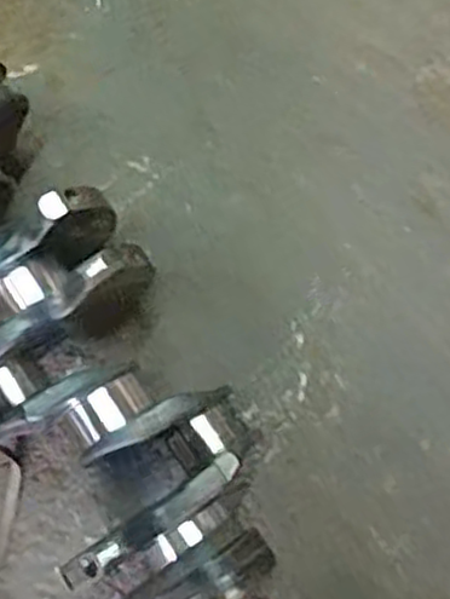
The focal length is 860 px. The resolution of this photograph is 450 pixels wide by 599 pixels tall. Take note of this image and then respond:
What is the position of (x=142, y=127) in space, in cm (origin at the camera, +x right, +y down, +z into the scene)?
(-7.2, -14.8, 72.5)

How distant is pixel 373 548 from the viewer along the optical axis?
2.155ft

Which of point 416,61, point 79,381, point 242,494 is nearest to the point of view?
point 79,381

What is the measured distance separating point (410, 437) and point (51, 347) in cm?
28.5

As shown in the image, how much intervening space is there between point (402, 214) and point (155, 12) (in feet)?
0.923

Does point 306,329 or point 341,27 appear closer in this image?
point 306,329

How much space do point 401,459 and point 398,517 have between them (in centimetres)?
4.3

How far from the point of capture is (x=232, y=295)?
2.281 ft

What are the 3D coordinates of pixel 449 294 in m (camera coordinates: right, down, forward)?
(0.179, -0.005, 0.706)

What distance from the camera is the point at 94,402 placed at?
1.847 ft

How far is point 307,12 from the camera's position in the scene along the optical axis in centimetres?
76.4

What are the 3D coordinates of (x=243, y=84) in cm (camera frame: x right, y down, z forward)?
(1.6, -18.9, 74.3)

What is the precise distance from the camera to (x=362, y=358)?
690mm

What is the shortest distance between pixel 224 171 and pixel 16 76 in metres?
0.197

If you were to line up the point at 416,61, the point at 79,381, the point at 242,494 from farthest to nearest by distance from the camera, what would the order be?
the point at 416,61, the point at 242,494, the point at 79,381

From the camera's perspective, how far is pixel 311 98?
0.744 meters

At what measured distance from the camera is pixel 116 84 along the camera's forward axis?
0.735 m

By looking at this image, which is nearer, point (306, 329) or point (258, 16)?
point (306, 329)

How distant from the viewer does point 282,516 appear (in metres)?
0.658

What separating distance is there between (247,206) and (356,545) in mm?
278

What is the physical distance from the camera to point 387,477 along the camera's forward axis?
0.671 meters

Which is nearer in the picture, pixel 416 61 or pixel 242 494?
pixel 242 494

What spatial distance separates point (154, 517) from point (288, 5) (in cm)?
46.9
